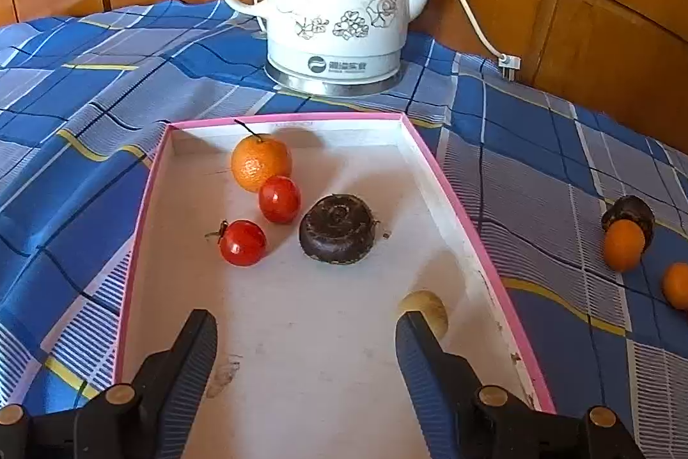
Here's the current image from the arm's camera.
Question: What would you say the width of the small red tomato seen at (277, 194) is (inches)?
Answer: roughly 1.0 inches

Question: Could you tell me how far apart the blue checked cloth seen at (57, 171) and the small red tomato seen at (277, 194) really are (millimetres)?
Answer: approx 189 millimetres

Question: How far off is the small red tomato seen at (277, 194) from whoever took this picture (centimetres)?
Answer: That's 23.3 centimetres.

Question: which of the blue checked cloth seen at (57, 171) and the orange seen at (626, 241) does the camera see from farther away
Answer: The farther one is the blue checked cloth.

